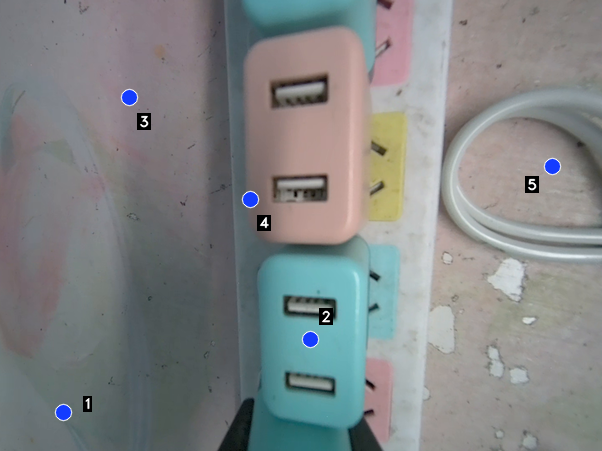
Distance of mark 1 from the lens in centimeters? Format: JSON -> {"value_cm": 20.5}
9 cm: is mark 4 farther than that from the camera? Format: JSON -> {"value": false}
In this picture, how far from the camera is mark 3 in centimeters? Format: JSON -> {"value_cm": 16.2}
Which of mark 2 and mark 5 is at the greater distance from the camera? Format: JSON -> {"value": "mark 5"}
